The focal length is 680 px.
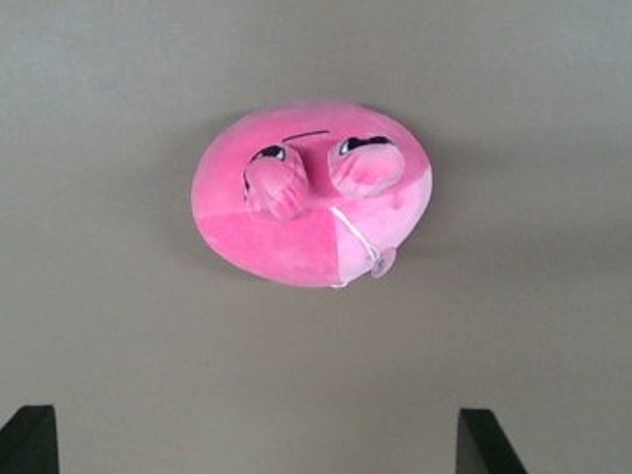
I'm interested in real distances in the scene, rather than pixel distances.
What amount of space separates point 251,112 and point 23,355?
1.042ft

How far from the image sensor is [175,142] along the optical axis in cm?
60.9

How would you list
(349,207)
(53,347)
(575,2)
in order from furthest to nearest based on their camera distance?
(53,347)
(575,2)
(349,207)

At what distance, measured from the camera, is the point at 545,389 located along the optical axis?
0.670 meters

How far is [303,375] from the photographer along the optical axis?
659 mm

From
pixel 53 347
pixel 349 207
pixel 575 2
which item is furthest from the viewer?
pixel 53 347

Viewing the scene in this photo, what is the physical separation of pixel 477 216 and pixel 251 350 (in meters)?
0.247

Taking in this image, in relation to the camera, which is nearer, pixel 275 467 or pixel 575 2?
pixel 575 2

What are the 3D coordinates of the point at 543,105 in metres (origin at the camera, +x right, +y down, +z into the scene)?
(0.206, -0.120, 0.614)

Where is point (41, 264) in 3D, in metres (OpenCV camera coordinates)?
(-0.256, 0.026, 0.628)

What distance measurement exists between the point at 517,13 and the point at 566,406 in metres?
0.378

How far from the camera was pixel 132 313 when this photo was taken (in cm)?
64.1

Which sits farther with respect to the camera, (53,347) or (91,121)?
(53,347)

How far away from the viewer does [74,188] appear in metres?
0.614

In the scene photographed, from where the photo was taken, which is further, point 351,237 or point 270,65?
point 270,65

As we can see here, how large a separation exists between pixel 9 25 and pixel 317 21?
273 millimetres

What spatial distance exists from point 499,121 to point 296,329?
269 millimetres

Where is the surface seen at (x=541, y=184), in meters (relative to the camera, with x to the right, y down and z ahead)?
(0.208, -0.049, 0.628)

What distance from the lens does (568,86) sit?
24.04 inches

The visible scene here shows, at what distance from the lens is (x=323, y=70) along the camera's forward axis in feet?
1.968

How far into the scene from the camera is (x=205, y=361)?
653 millimetres

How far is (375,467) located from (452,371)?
0.123 metres

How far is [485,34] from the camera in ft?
1.962
